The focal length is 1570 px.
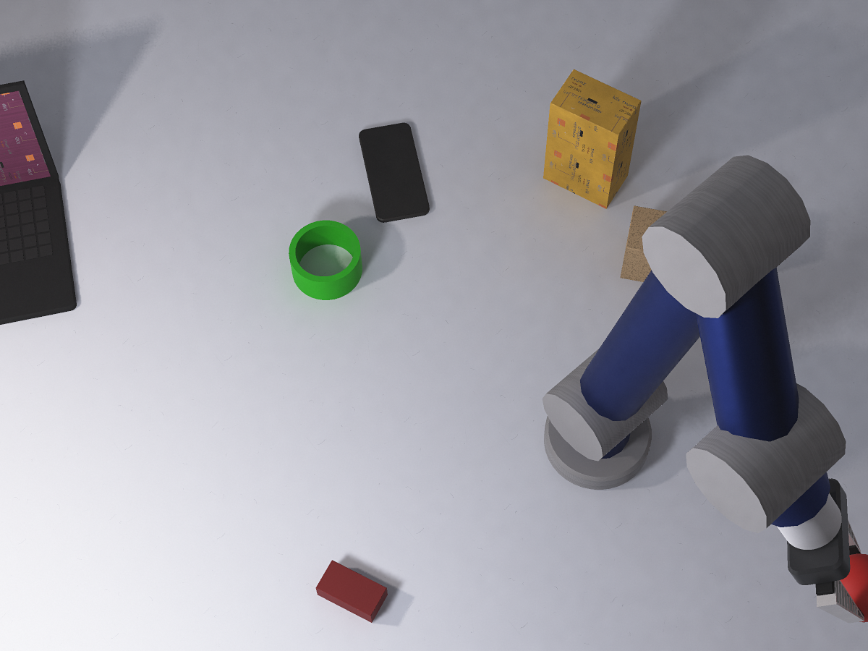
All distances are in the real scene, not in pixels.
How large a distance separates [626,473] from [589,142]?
1.402 feet

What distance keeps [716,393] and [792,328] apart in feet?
2.100

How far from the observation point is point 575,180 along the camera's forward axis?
209.5 cm

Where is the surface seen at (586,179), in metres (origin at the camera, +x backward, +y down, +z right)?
(-2.078, -0.194, 0.201)

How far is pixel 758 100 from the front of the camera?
2.191 metres

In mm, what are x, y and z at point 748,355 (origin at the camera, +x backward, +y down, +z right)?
(-1383, 26, 277)

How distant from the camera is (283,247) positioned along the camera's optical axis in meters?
2.089

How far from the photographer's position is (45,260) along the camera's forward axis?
81.50 inches

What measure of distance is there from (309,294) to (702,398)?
52.3 centimetres

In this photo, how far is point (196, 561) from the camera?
1.887m

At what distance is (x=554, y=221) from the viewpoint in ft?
6.900

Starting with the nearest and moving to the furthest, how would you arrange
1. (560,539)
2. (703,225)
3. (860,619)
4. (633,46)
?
1. (703,225)
2. (860,619)
3. (560,539)
4. (633,46)

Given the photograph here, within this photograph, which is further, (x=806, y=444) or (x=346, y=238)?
(x=346, y=238)

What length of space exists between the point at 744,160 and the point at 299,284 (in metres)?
0.815

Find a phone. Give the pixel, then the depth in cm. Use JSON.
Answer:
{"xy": [393, 172], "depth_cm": 213.2}

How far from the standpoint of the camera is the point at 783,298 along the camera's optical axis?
2045 millimetres

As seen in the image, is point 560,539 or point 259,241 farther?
point 259,241

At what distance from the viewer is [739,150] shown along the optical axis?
84.77 inches
